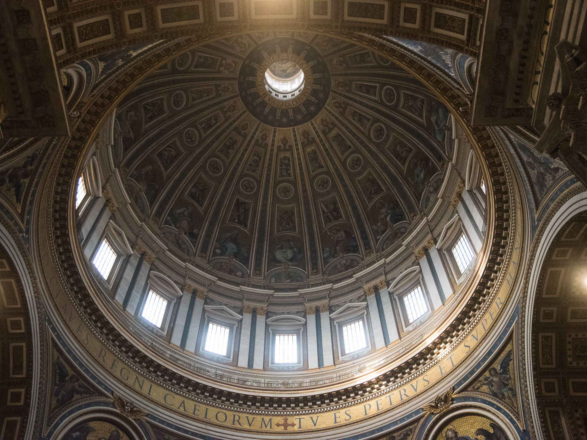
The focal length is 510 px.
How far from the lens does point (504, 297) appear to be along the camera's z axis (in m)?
16.8

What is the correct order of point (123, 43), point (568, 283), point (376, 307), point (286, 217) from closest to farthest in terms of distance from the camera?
point (123, 43), point (568, 283), point (376, 307), point (286, 217)

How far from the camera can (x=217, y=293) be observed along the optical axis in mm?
26965

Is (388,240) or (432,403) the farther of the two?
(388,240)

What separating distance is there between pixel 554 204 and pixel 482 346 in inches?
221

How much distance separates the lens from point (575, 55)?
8.36m

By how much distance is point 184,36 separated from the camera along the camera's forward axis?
12.9 meters

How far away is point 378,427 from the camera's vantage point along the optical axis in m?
18.3

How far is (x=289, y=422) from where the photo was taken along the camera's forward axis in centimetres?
1955

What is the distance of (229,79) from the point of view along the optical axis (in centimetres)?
3232

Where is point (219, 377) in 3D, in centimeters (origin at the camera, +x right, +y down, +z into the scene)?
(-315, 666, 2146)

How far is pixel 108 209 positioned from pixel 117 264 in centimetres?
264

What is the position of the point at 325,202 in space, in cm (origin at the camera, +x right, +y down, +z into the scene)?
(206, -110, 3281)

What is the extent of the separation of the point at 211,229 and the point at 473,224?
15905 millimetres

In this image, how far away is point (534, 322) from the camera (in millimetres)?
15441

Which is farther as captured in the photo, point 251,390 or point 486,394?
point 251,390

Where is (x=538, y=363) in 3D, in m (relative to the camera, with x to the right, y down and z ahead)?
(7.42, 4.35, 15.48)

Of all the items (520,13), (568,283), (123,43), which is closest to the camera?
(520,13)

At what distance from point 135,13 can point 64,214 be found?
25.2 feet

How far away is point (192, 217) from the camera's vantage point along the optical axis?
99.9 ft

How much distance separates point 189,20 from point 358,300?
57.4ft

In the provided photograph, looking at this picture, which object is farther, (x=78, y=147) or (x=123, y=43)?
(x=78, y=147)

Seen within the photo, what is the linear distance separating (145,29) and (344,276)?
19127mm
